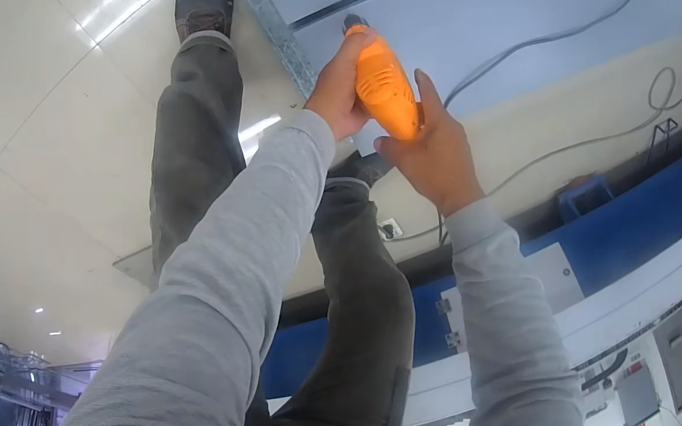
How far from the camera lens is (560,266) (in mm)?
1061

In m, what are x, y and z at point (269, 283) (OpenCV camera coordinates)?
(-0.062, 0.063, 0.310)

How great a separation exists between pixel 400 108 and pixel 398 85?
27mm

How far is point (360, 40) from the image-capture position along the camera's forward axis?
15.34 inches

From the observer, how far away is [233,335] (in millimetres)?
243

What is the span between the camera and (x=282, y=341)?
1.341 m

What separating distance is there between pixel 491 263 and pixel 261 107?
2.051 feet

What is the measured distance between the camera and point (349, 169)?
0.921 metres

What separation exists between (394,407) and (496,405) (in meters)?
0.247

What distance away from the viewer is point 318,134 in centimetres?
38.8

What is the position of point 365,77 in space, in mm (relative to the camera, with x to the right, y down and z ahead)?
(30, -156, 393)

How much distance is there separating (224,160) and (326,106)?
17.6 centimetres

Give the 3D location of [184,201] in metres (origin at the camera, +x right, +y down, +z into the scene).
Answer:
(-0.185, -0.013, 0.396)

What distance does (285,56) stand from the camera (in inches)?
26.46

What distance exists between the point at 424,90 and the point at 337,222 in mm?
489

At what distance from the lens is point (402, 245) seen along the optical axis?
4.102 ft

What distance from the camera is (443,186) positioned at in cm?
37.2
